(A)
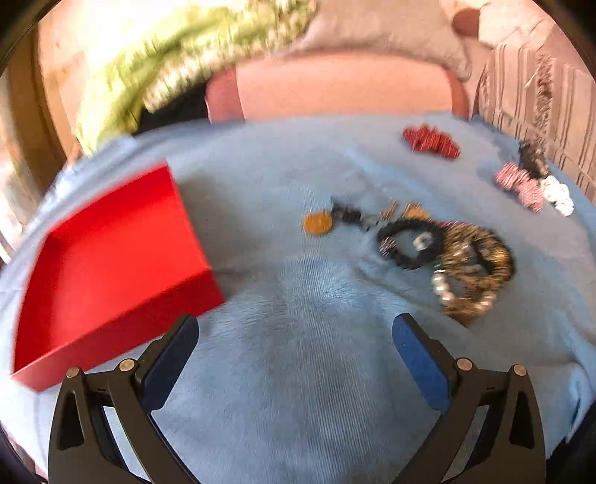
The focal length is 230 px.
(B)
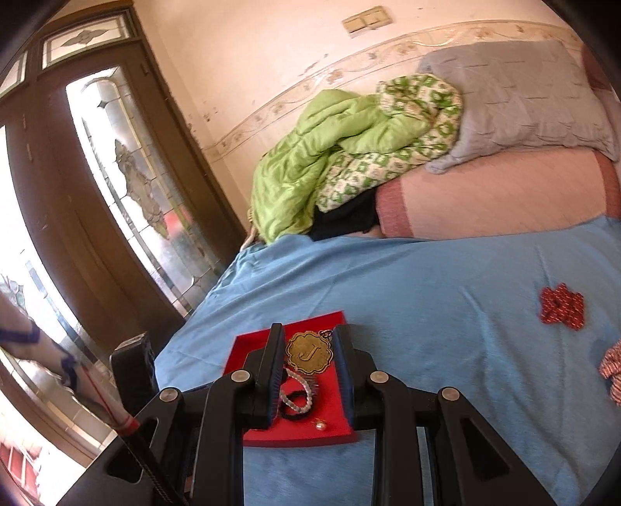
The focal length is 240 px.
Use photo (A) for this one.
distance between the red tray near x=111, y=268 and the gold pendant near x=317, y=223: 8.2 inches
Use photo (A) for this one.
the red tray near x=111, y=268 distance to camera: 6.8 inches
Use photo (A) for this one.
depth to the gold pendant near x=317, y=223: 7.7 inches
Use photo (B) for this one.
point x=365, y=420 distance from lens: 2.5 inches
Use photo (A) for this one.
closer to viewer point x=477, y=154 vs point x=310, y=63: point x=477, y=154
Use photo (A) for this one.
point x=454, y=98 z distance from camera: 18.5 inches
